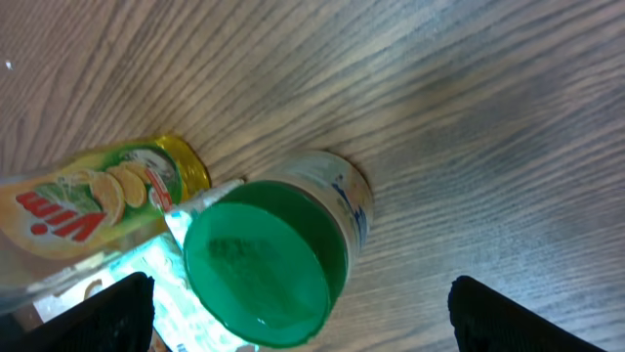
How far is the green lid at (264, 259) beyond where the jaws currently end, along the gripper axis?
0.023 m
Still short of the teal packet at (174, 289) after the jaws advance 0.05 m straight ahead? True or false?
true
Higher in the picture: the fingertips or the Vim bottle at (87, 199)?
the Vim bottle at (87, 199)
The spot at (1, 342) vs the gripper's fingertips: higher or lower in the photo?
lower
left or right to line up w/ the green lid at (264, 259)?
left
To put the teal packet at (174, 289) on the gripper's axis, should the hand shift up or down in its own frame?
down
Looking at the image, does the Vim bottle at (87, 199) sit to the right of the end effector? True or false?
false
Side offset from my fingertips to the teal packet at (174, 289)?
left by 0.102 m
